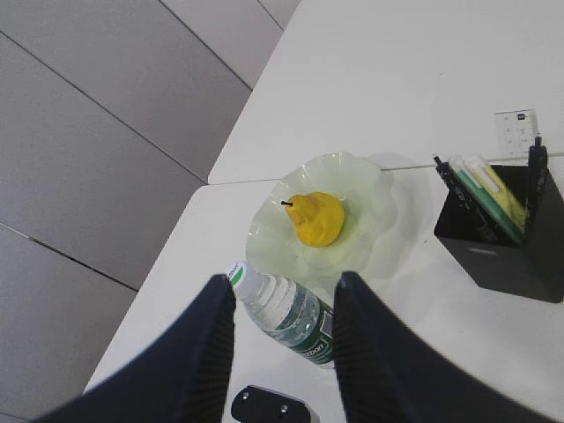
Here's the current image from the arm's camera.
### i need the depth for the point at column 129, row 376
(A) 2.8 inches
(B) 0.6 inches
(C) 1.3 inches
(A) 2.8 inches

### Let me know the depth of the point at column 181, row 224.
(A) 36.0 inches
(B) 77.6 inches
(A) 36.0 inches

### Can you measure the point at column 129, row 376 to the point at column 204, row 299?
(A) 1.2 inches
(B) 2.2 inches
(A) 1.2 inches

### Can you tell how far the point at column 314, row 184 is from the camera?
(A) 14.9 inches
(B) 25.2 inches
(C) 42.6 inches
(B) 25.2 inches

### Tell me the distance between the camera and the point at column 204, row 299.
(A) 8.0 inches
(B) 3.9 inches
(B) 3.9 inches

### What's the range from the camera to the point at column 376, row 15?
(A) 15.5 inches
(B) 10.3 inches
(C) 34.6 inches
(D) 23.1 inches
(C) 34.6 inches

